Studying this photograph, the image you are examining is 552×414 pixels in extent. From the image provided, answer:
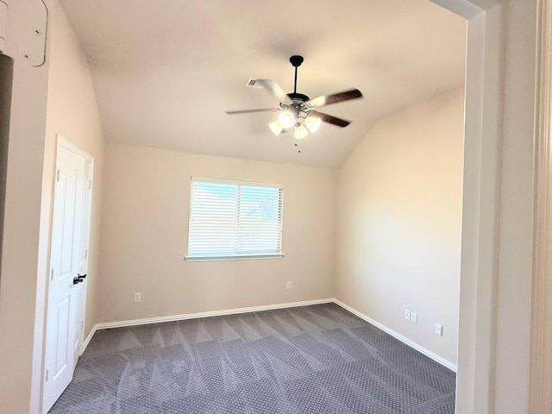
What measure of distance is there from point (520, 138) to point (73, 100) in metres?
2.96

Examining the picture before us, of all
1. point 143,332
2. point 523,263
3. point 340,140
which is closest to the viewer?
point 523,263

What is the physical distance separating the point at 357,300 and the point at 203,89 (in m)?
3.75

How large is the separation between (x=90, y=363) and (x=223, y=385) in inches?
56.8

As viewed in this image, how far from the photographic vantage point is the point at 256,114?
3436 millimetres

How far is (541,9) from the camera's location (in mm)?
619

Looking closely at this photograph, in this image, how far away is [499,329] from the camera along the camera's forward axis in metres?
0.64

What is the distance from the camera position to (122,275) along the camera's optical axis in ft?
11.9

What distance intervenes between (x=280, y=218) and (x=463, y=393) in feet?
12.8

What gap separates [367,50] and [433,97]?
1315 mm

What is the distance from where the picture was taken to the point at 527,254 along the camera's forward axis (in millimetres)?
605

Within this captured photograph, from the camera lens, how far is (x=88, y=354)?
290 centimetres

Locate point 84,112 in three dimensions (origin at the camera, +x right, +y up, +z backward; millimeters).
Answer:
(-1875, 923, -2613)

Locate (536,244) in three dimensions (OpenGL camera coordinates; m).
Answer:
(0.58, -0.08, -0.60)

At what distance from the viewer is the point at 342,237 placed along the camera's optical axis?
4.74 meters

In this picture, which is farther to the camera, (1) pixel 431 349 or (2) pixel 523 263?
(1) pixel 431 349

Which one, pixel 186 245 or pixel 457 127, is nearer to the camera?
pixel 457 127

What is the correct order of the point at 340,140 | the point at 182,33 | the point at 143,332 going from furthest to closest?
1. the point at 340,140
2. the point at 143,332
3. the point at 182,33

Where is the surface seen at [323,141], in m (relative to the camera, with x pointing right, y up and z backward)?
(0.74, 1.02, -4.14)

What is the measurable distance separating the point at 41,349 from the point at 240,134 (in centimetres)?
299

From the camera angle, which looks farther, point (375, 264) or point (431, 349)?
point (375, 264)

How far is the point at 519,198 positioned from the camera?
62 cm

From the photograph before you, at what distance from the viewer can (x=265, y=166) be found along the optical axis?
14.6 ft
